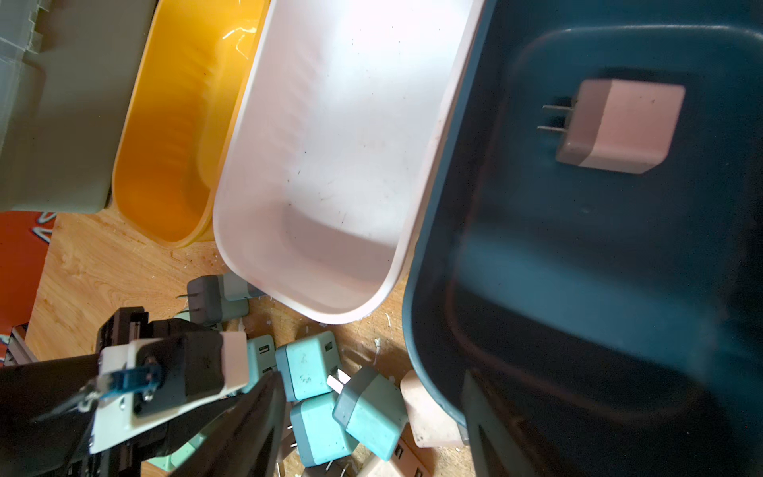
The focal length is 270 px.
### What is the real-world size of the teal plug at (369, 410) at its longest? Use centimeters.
6.3 centimeters.

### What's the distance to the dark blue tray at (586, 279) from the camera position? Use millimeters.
166 millimeters.

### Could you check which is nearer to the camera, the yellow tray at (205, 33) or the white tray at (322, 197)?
The white tray.

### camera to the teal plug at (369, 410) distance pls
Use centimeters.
17.5 centimeters.

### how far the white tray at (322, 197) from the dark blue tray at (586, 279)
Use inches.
8.2 inches.

